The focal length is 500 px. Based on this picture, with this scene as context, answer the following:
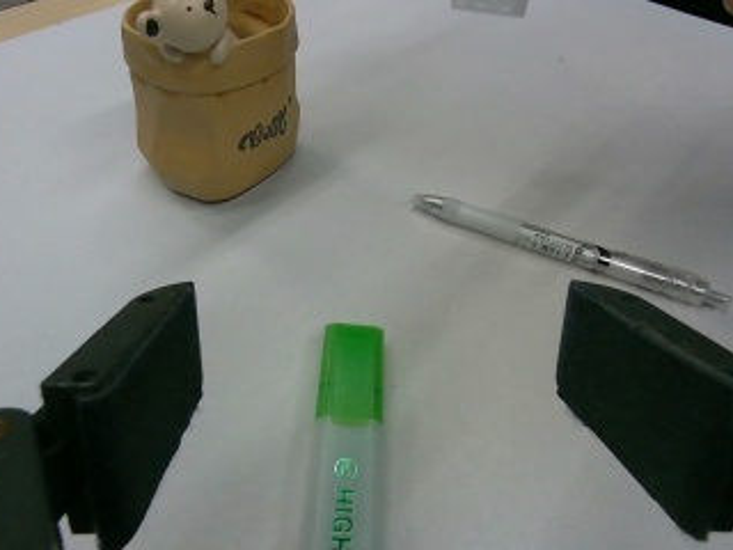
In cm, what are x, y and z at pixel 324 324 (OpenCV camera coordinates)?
(-1.8, 2.1, 21.2)

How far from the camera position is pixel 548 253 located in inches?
9.60

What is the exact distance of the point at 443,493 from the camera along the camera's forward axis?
17.3 centimetres

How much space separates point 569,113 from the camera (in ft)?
1.086

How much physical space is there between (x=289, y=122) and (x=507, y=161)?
0.128 m

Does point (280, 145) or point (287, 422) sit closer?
point (287, 422)

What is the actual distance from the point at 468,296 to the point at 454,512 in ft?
0.305

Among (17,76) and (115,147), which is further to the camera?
(17,76)

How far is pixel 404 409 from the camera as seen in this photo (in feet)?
0.627

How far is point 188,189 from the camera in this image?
0.785ft

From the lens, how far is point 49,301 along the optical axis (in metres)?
0.205

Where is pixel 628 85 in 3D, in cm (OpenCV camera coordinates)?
(18.5, -13.4, 36.0)

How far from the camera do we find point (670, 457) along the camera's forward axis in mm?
77

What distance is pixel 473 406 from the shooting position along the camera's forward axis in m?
0.194

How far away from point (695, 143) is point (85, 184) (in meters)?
0.362

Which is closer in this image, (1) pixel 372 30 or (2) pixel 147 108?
(2) pixel 147 108

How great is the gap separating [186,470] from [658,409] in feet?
0.484

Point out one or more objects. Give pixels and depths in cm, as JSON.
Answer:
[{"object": "tan cup", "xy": [214, 104], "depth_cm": 20.9}, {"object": "green highlighter", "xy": [349, 436], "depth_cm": 16.9}]
